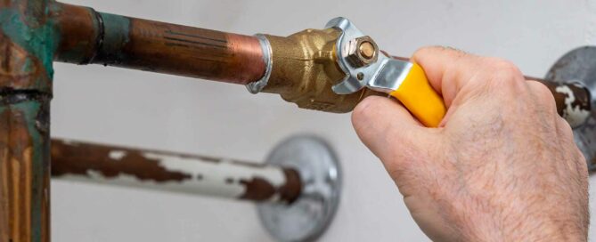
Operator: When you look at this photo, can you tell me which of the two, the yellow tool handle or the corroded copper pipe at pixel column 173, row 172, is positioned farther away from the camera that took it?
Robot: The corroded copper pipe, by depth.
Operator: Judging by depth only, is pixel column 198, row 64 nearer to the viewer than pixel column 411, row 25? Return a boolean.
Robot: true
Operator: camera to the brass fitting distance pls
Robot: Close to 61 cm.
